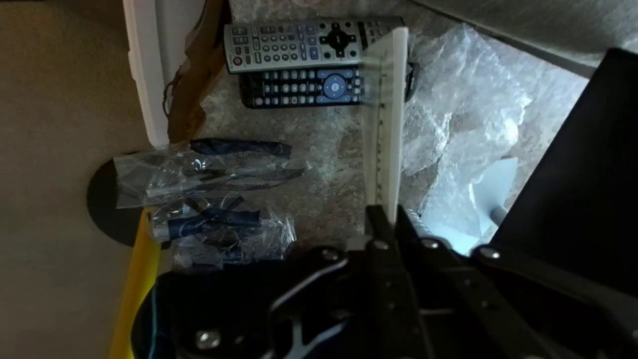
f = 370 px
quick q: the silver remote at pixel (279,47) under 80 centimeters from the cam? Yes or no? Yes.
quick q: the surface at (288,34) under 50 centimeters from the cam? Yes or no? Yes.
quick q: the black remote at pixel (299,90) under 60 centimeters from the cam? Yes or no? Yes.
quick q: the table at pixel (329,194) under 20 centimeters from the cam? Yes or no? No.
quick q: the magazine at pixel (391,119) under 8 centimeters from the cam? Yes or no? No.
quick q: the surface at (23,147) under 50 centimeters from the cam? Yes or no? No.
